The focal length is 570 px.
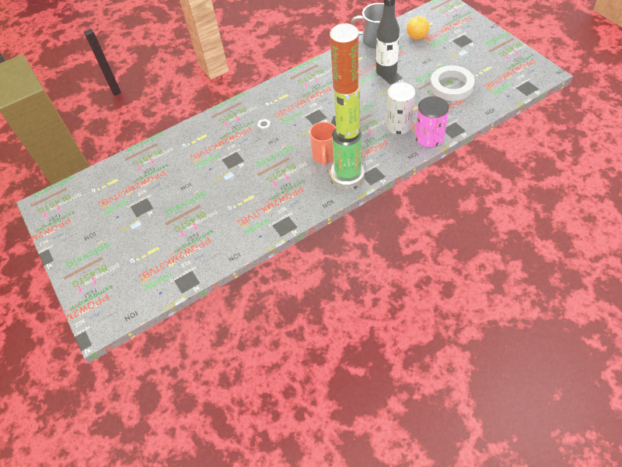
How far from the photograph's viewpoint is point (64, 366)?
2057 mm

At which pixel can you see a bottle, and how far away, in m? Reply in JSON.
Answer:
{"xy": [387, 41], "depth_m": 1.502}

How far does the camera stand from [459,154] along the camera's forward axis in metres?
2.486

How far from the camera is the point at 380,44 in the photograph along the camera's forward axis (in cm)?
151.9

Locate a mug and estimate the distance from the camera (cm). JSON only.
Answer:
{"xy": [322, 146], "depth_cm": 137.4}

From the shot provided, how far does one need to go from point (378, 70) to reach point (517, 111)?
0.393 m

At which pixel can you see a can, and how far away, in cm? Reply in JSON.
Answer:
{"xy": [400, 108], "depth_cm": 139.4}

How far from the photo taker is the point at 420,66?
5.299ft

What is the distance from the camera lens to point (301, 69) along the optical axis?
1.646 m

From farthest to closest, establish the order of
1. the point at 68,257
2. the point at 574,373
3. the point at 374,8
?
the point at 574,373, the point at 374,8, the point at 68,257

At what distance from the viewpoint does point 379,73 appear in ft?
5.254

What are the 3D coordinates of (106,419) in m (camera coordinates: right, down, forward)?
(-0.698, 0.634, 1.935)

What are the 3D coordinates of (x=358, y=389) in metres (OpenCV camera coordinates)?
(0.162, 0.529, 1.929)

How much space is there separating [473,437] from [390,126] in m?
1.038

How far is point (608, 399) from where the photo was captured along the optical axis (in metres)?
1.848

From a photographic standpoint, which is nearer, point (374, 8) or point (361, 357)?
point (374, 8)

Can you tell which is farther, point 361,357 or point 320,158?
point 361,357

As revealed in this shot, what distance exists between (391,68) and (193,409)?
1.277 m

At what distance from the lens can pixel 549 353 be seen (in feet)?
6.395

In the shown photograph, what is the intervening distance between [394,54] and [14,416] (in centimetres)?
173.3
